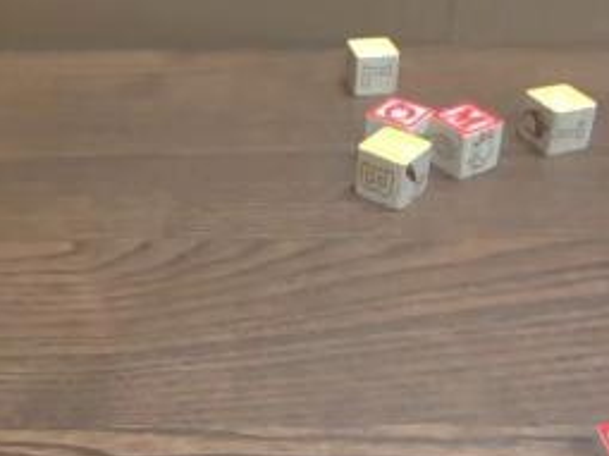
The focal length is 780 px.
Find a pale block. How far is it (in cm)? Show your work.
Pixel: (462, 127)
Edge pixels: (465, 103), (465, 177)
Apparent size = 177 - 103 = 74 px
Physical size: about 4.3 cm
Distance from the camera = focal length * physical size / apparent size = 780 * 4.3 / 74 = 45.3 cm
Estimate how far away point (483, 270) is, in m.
0.38
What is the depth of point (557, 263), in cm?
38.0
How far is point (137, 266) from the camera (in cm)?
38.5
